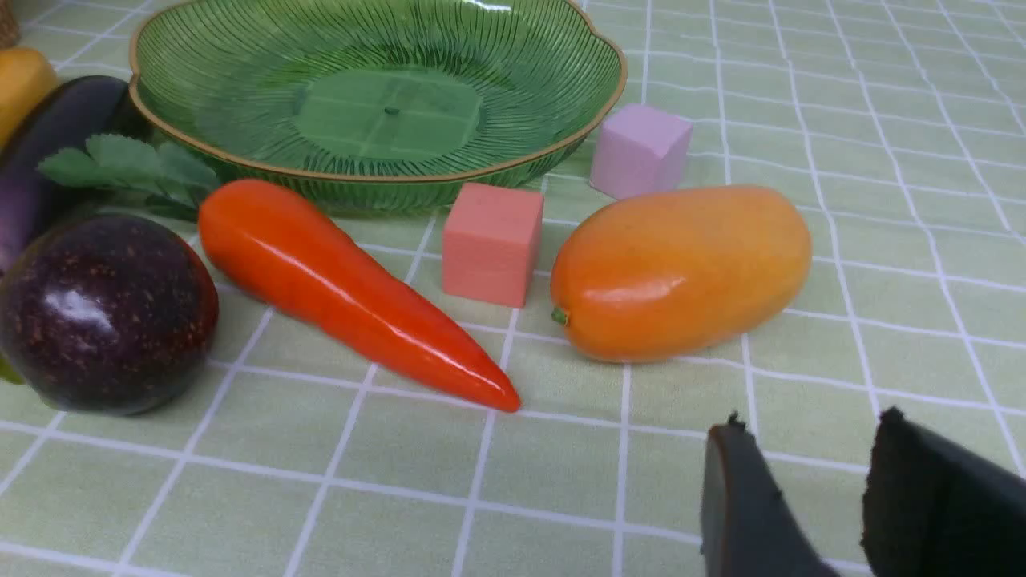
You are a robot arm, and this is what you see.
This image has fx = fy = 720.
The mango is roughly 6.1 centimeters across.
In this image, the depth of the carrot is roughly 26.2 centimeters.
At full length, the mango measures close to 10.3 centimeters.
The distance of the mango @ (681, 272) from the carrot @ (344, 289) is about 12.0 centimeters.
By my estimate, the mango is 25.1 centimeters from the camera.
